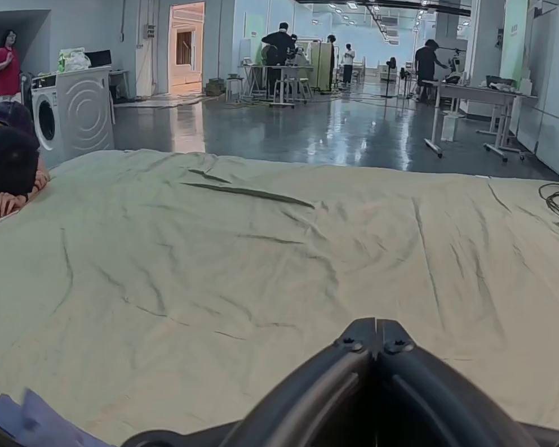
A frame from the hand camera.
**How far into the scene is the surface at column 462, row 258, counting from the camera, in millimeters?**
527

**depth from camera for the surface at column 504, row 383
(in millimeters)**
289

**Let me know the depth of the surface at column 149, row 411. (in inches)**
12.3

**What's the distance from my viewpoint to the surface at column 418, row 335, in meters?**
0.385

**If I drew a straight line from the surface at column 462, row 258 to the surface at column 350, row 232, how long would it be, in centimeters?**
22.8

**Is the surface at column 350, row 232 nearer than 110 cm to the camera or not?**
yes

